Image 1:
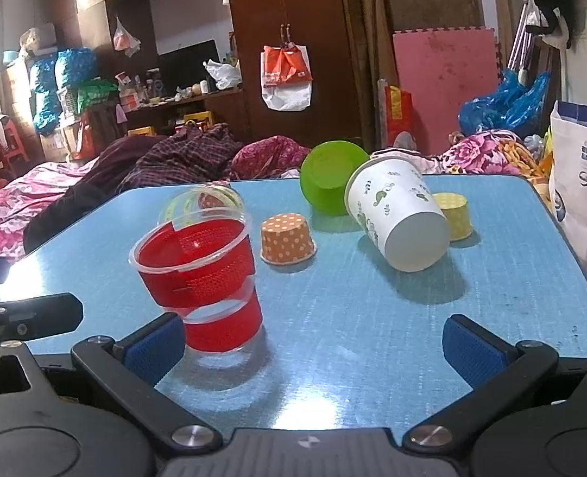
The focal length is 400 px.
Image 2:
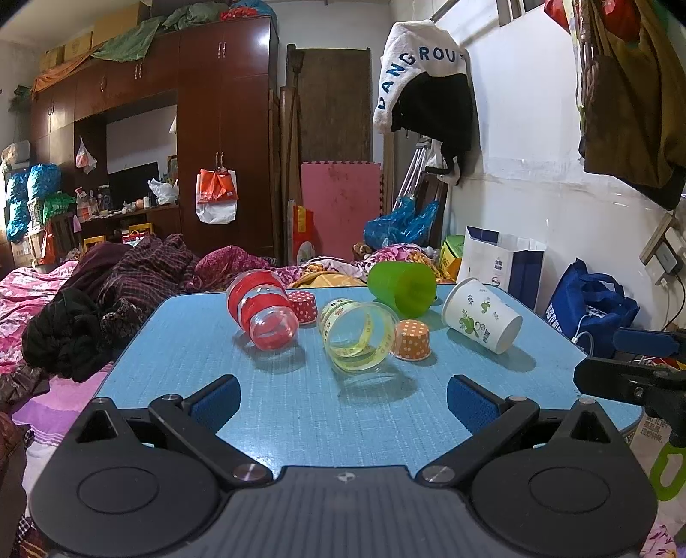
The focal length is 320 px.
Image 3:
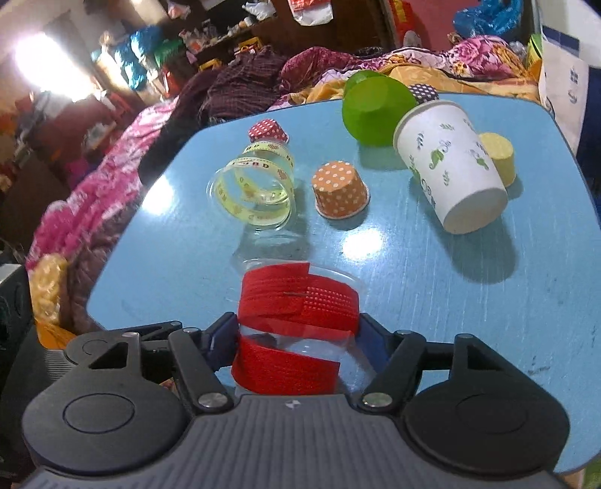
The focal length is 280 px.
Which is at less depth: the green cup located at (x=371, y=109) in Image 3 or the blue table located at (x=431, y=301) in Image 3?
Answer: The blue table.
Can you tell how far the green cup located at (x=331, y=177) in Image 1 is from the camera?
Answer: About 0.375 m.
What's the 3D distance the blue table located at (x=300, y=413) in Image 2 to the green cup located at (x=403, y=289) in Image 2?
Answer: About 0.208 m.
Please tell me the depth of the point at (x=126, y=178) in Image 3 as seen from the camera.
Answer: About 1.169 m.
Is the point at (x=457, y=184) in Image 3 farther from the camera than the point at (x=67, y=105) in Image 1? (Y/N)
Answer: N.
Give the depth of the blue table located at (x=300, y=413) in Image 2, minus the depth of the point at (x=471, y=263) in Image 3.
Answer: 0.090 m.
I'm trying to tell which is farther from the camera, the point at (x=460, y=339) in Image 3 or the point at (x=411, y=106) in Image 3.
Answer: The point at (x=411, y=106) in Image 3.
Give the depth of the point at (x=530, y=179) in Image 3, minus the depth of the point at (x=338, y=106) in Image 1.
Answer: -2.245 m.
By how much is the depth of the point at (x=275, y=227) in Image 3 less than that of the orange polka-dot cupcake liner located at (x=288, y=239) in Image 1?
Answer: 0.070 m.
